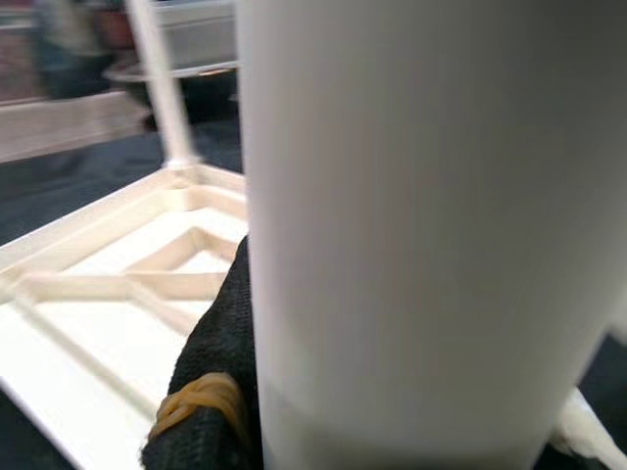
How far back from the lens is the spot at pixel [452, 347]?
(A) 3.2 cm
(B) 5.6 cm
(B) 5.6 cm
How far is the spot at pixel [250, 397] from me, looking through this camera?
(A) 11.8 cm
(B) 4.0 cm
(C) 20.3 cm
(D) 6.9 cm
(D) 6.9 cm
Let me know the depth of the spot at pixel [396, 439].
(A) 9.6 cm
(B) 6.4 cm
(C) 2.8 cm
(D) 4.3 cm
(B) 6.4 cm
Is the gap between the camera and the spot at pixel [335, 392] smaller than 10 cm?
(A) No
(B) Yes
(B) Yes
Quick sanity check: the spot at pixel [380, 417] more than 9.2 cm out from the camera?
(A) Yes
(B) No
(B) No
